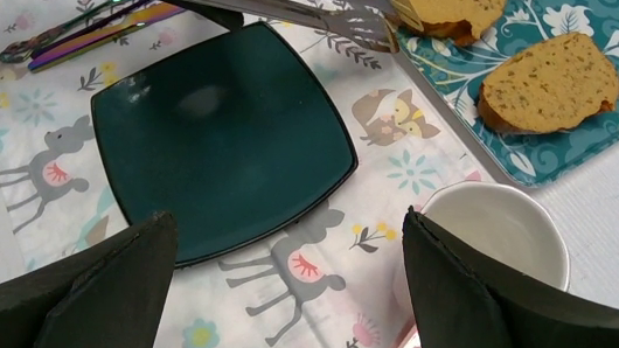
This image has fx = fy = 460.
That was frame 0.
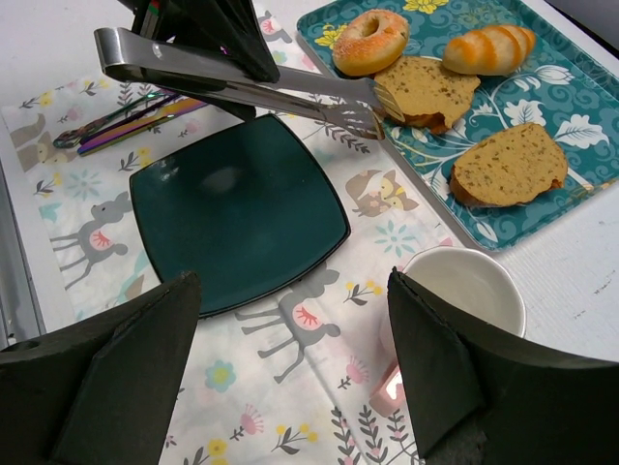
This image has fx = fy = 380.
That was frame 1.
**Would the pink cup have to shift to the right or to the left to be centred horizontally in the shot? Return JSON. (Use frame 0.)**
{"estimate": "left"}

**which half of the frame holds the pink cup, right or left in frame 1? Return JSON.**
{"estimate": "right"}

